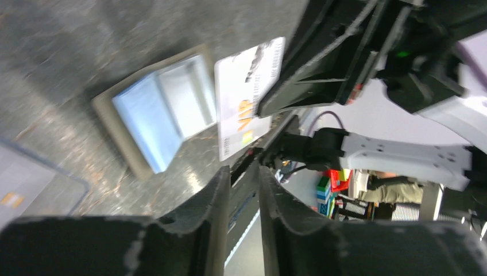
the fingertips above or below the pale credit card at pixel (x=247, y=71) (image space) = below
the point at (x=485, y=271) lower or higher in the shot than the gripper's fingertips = lower
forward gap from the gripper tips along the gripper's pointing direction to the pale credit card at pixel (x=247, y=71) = 0.05 meters
